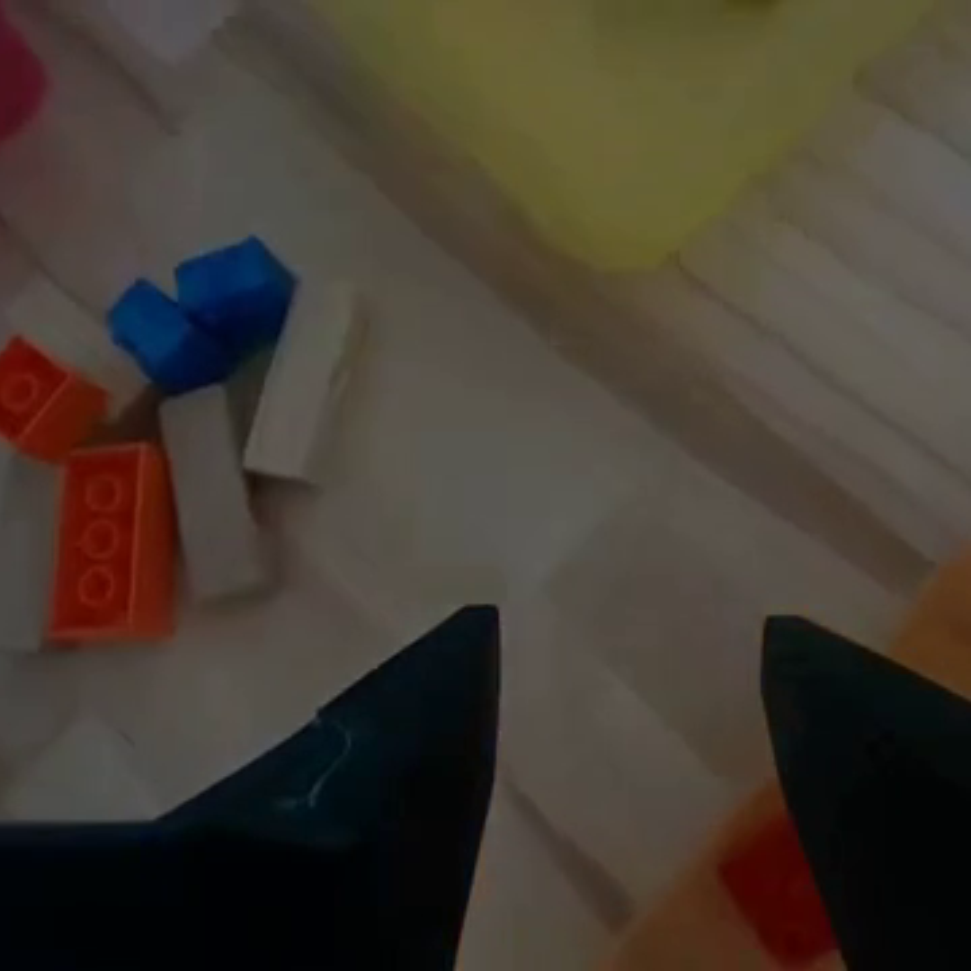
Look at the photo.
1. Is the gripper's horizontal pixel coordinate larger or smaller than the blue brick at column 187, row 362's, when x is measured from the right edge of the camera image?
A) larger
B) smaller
B
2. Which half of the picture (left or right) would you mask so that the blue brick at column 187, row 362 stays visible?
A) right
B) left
A
